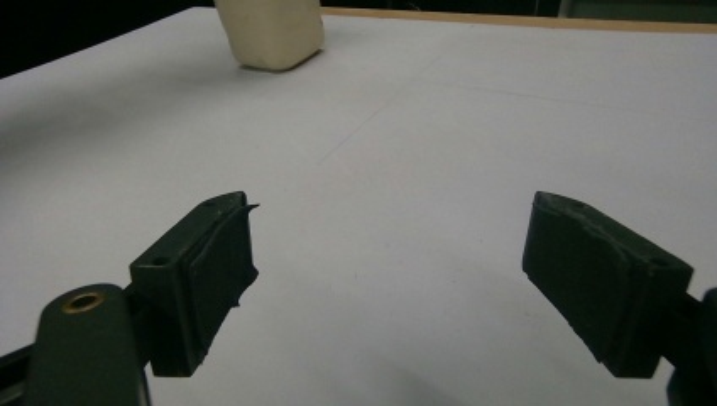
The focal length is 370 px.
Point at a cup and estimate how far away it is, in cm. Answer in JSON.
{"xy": [271, 34], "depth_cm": 33.6}
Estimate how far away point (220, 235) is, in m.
0.080
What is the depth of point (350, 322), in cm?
15.3
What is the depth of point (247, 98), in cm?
33.0
